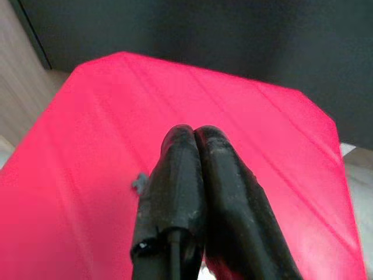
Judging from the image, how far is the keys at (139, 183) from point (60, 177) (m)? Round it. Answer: 0.05 meters
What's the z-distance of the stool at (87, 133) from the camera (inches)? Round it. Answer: 7 inches
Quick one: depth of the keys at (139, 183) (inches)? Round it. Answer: 6 inches
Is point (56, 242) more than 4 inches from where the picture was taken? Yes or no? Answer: yes
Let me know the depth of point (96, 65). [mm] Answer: 233 millimeters
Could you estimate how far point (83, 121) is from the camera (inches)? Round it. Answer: 8 inches
